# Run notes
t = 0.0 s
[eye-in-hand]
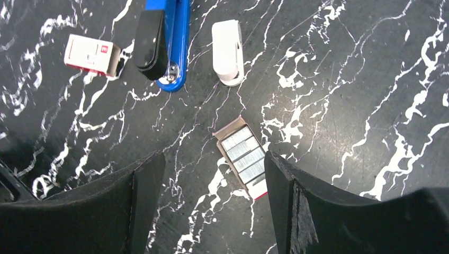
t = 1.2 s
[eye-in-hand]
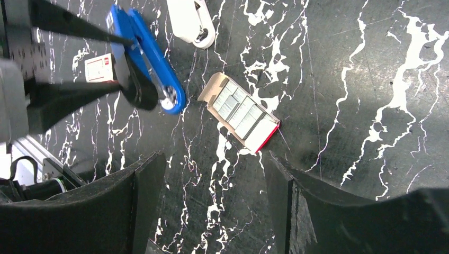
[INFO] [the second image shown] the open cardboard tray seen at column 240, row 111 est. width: 4.0 centimeters
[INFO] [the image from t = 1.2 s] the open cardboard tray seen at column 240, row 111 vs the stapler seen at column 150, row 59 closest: the open cardboard tray
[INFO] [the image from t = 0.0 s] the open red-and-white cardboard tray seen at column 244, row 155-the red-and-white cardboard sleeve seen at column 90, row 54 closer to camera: the open red-and-white cardboard tray
